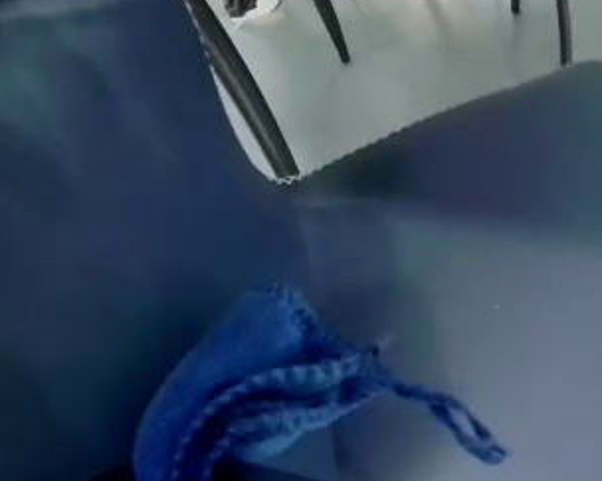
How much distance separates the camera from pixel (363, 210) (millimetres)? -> 276
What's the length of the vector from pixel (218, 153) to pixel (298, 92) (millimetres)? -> 962
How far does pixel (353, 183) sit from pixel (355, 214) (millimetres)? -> 33
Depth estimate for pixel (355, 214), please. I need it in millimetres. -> 278
